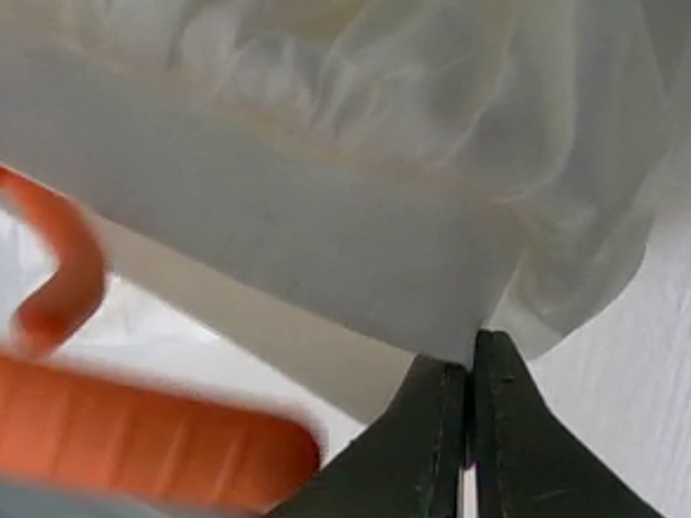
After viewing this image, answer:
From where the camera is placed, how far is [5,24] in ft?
0.823

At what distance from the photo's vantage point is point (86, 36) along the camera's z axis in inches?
9.31

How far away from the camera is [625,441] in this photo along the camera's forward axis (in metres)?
0.236

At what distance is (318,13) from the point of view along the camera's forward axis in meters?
0.216

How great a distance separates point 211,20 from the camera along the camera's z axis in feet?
0.719

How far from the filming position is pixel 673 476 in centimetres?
22.9

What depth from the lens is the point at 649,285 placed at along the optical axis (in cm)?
22.8

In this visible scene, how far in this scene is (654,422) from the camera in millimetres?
231

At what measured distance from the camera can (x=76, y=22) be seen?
23.7 cm
